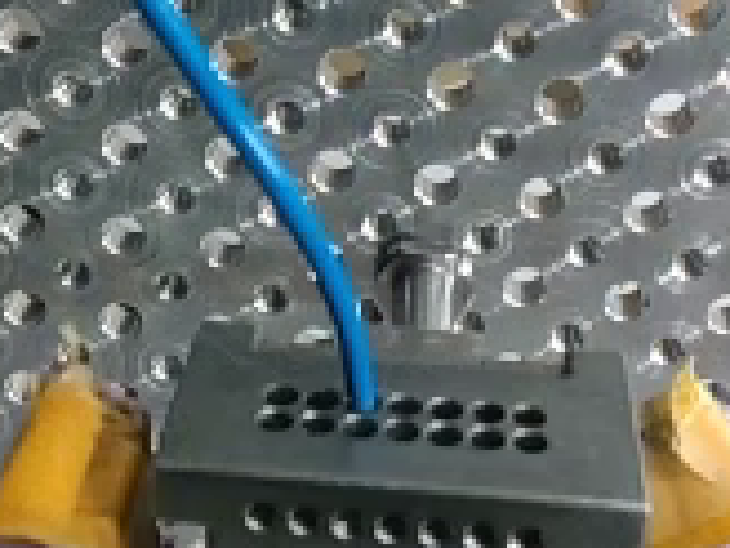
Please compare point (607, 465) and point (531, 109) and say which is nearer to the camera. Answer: Point (607, 465).
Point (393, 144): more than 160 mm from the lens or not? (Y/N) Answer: Y.
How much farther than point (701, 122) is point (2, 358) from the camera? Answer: 38 mm.
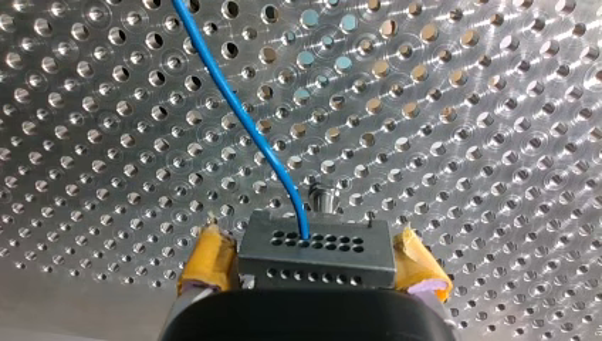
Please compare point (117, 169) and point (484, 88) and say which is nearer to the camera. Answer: Point (484, 88).
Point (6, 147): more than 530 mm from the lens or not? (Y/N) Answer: N.
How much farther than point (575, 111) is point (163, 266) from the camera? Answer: 76 mm.
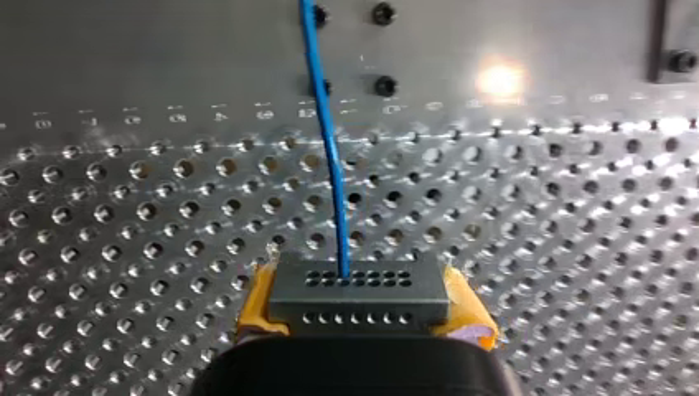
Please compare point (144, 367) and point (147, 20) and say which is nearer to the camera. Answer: Point (147, 20).
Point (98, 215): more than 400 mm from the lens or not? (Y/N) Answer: N.
